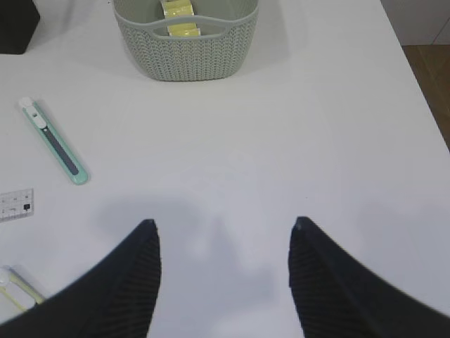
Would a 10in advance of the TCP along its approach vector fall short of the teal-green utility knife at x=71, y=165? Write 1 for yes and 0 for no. 0
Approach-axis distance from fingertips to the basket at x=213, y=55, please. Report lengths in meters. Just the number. 0.282
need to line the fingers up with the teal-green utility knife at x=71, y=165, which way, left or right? left
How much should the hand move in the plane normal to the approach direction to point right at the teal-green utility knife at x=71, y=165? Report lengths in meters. left: 0.146, down: 0.077
